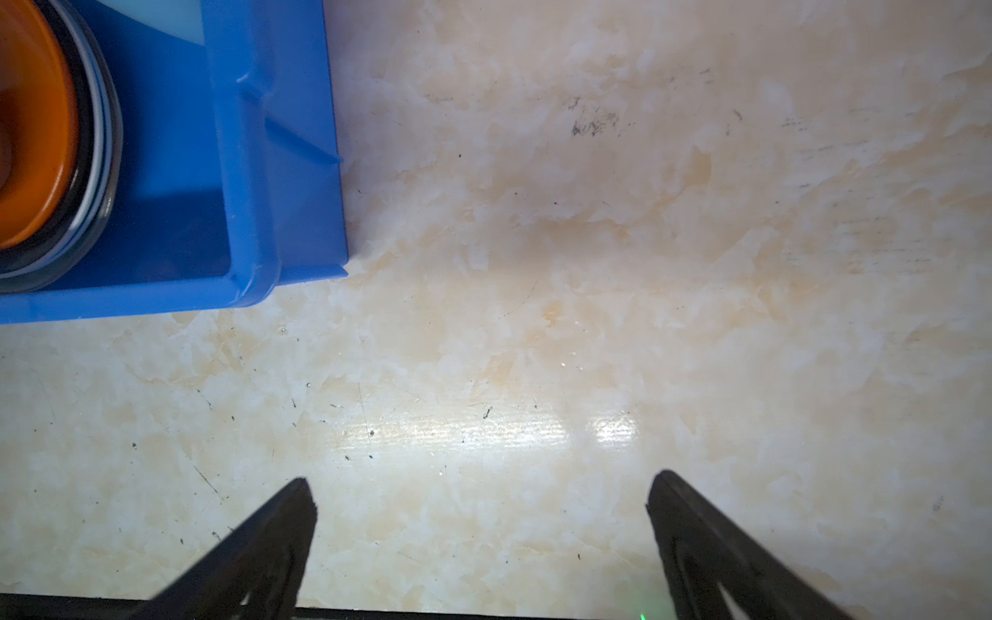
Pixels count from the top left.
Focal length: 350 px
need the TCP aimed at the blue bin at (204, 173), camera frame up or down?
A. up B. down
Answer: A
Suppose you drive the end effector forward by 8 cm. Would you still come up short of the blue bin at (204, 173)?
A. Yes B. No
Answer: A
quick check: the blue bin at (204, 173) left or right of the tool tip
A. left B. right
Answer: A
